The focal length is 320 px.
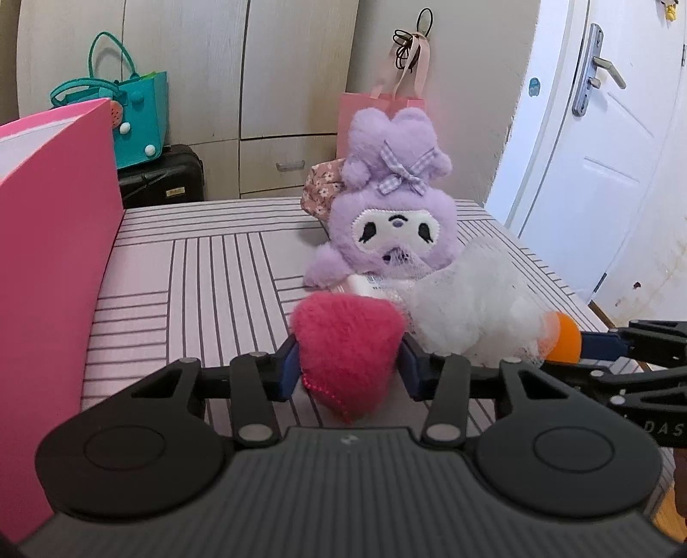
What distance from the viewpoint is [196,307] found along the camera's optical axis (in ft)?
0.597

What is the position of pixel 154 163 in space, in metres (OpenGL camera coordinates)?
(-0.465, 0.244, -0.648)

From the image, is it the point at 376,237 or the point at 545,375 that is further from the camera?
the point at 376,237

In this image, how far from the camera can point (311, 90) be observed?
0.910 meters

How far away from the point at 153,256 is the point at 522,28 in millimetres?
630

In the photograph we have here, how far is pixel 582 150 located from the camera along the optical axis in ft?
1.846

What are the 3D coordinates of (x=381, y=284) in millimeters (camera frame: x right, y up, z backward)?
(20, -11, -183)

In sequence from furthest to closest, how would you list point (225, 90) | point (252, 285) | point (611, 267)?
point (611, 267) → point (225, 90) → point (252, 285)

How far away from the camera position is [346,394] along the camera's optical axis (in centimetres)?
13.4

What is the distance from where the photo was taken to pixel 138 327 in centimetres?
15.9

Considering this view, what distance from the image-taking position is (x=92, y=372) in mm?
127

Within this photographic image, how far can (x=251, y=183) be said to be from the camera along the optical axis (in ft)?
3.331

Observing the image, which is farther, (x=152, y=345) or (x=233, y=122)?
(x=233, y=122)

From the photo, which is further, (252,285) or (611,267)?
(611,267)

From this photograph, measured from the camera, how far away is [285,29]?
74.1 cm

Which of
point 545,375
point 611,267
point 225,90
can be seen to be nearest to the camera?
point 545,375

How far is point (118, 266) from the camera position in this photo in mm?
195

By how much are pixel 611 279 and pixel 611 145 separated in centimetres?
80.8

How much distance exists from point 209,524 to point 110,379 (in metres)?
0.142

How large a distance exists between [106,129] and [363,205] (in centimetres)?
20.9

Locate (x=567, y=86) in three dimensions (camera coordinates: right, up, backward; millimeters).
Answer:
(433, 349, -445)

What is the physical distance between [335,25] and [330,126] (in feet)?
1.173

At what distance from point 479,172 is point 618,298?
3.788 feet
